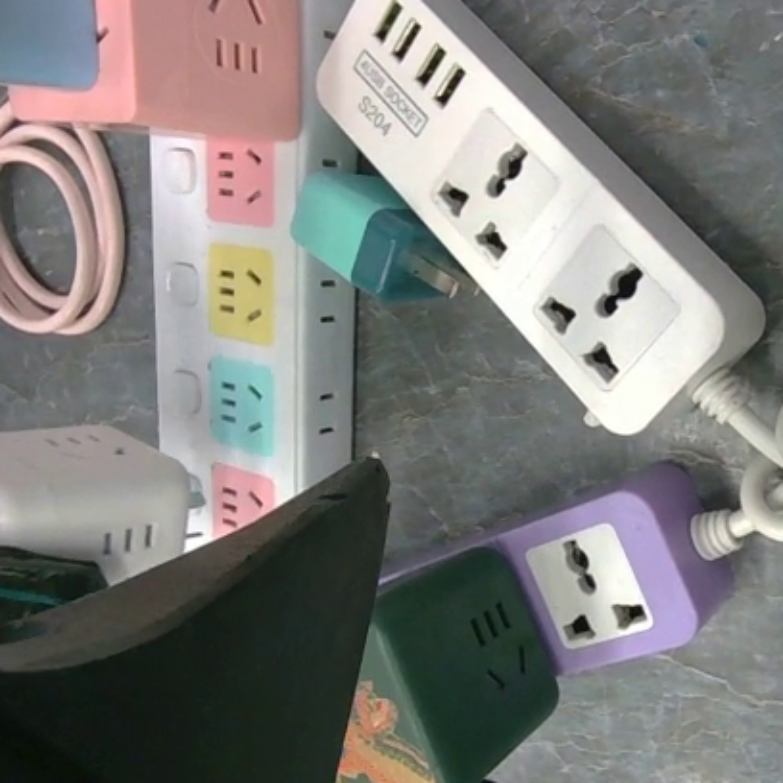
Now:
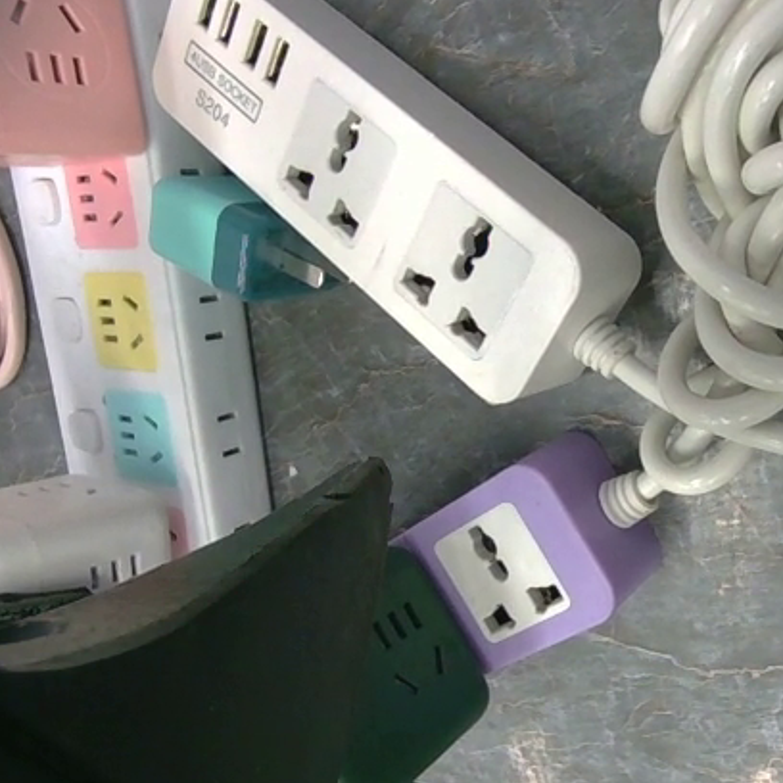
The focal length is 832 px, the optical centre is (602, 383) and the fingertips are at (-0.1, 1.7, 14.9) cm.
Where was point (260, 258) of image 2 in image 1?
[401, 263]
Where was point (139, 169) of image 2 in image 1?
[286, 156]
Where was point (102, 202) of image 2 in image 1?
[241, 180]
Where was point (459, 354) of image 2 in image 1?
[589, 383]
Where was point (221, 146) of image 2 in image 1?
[377, 152]
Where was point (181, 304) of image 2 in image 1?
[304, 286]
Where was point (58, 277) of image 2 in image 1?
[181, 243]
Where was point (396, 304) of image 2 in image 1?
[532, 326]
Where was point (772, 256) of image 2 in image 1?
out of view
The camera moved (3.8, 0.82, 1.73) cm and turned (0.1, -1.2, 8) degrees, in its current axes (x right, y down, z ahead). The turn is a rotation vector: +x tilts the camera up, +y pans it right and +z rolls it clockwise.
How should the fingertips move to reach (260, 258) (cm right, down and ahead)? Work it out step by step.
Same point in image 1: (401, 263)
Lens distortion: small
Without the rotation = (401, 263) rotated by (-0.1, 1.2, -8) degrees = (405, 293)
Disparity in x = 405 - 260 = 145 px
Pixels from centre = 405 - 602 = -197 px
Depth = (focal length * move right - pixels from centre * move ahead) / disparity = (832 * 3.8 - (-197) * 1.73) / 145 = (3161.6 - (-340.81)) / 145 = 3502.41 / 145 = 24.2 cm
Right of the camera = (x - centre x) * depth / focal length = (260 - 602) * 24.2 / 832 = -9.9 cm
Down from the camera = (y - centre y) * depth / focal length = (258 - 383) * 24.2 / 832 = -3.6 cm
Offset = (right, down, depth) - fingertips = (-9.9, -3.6, 24.2) - (-0.1, 1.7, 14.9) = (-9.8, -5.3, 9.3) cm
Would closing now pinch that exact spot? no
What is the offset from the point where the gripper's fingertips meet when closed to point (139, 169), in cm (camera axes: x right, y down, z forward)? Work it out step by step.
Same point in image 1: (286, 156)
Lens distortion: small
Without the rotation = (286, 156) rotated by (-0.1, 1.2, -8) degrees = (278, 204)
Disparity in x = 278 - 139 = 139 px
Pixels from centre = 278 - 602 = -324 px
Depth = (focal length * move right - pixels from centre * move ahead) / disparity = (832 * 3.8 - (-324) * 1.73) / 139 = (3161.6 - (-560.52)) / 139 = 3722.12 / 139 = 26.8 cm
Right of the camera ≈ -15.1 cm
Down from the camera ≈ -6.9 cm
Offset = (right, down, depth) - fingertips = (-15.1, -6.9, 26.8) - (-0.1, 1.7, 14.9) = (-15.0, -8.6, 11.9) cm
Would closing now pinch that exact spot? no
